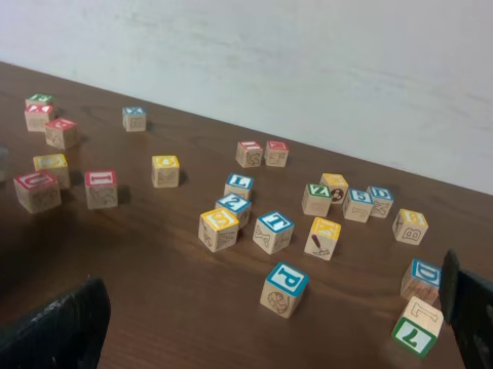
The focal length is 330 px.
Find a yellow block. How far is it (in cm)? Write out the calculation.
Position in the image: (326, 229)
Opposite edges: (314, 224), (339, 233)
Size in the image = √((339 - 314)² + (233 - 224)²) = 27 px
Real size ≈ 2.8 cm
Depth = focal length × real size / size in the image = 330 × 2.8 / 27 = 34.2 cm
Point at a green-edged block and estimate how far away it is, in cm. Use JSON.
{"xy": [410, 334], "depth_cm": 28.5}
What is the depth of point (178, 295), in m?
0.29
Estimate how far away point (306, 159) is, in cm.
57.1
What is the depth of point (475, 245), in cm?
45.2
